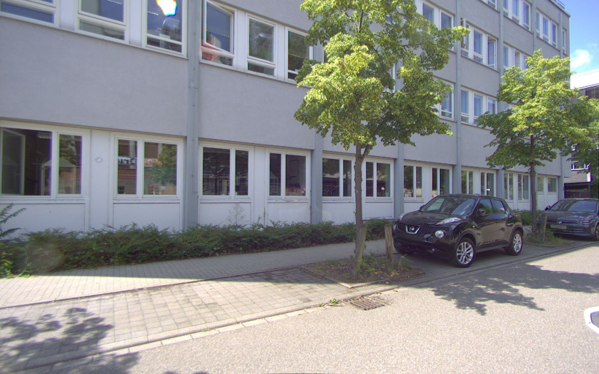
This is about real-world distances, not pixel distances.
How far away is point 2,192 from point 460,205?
40.1ft

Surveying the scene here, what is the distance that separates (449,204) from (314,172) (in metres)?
4.77

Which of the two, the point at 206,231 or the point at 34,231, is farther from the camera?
the point at 206,231

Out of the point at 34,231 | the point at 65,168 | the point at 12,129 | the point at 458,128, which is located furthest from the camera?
the point at 458,128

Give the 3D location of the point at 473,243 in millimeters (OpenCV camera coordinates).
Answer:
(3956, 1214, 7084)

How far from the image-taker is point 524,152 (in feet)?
35.6

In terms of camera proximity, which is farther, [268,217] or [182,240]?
[268,217]

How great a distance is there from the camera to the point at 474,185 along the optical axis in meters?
18.0

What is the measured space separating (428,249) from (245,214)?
5.90 m

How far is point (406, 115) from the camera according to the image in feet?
22.2

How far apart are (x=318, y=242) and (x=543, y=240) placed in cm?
722

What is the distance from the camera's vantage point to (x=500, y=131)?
11841 mm

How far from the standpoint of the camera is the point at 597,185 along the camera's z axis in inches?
989

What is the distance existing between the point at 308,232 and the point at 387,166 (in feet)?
22.1

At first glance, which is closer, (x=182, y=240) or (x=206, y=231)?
(x=182, y=240)

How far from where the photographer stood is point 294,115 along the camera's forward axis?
5.88 m

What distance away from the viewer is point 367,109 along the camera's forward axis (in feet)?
16.1

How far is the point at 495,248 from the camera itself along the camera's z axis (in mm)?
8585

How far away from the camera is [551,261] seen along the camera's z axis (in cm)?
709

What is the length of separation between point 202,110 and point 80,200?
4.03 metres

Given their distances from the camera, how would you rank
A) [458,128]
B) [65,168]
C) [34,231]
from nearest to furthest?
1. [34,231]
2. [65,168]
3. [458,128]

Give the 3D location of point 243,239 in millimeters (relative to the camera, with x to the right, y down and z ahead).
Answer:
(-1502, 1254, 7967)

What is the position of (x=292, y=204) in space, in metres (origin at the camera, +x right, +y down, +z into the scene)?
(-0.35, 0.54, 11.36)
